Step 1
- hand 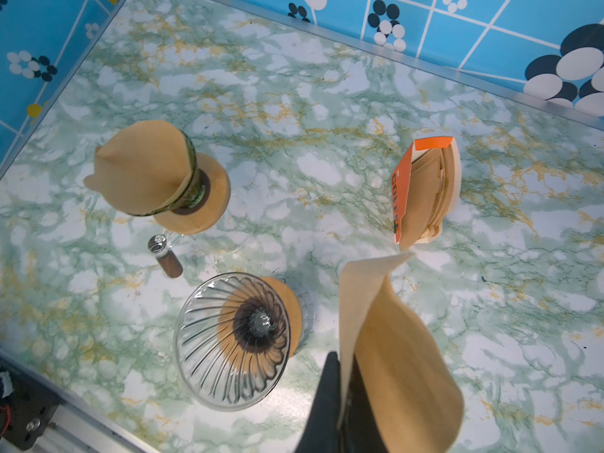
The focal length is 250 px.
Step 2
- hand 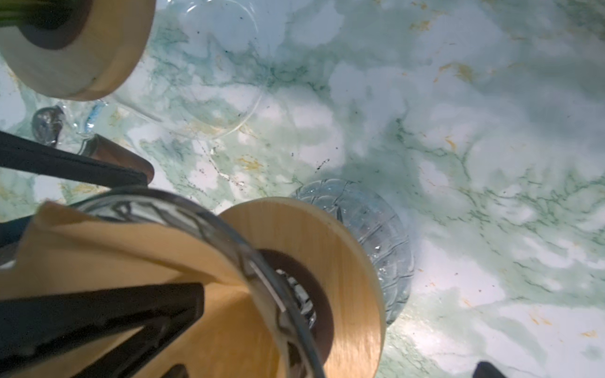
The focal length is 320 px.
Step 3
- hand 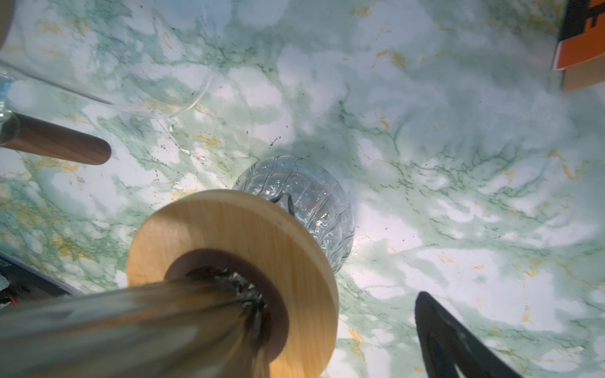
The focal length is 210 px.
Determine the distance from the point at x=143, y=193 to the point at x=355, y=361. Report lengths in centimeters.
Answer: around 28.1 centimeters
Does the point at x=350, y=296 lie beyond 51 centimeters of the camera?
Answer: no
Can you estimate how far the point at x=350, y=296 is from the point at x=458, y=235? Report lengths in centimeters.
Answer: around 11.1 centimeters
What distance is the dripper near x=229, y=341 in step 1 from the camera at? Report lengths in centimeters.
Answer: around 29.7 centimeters
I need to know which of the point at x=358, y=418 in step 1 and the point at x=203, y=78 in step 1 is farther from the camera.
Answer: the point at x=203, y=78 in step 1
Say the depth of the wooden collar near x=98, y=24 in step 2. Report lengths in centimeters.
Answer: around 14.4 centimeters
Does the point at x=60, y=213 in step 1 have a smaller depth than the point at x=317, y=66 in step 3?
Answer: no
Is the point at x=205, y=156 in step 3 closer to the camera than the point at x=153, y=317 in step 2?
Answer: no
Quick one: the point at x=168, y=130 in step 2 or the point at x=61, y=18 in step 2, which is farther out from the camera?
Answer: the point at x=168, y=130 in step 2
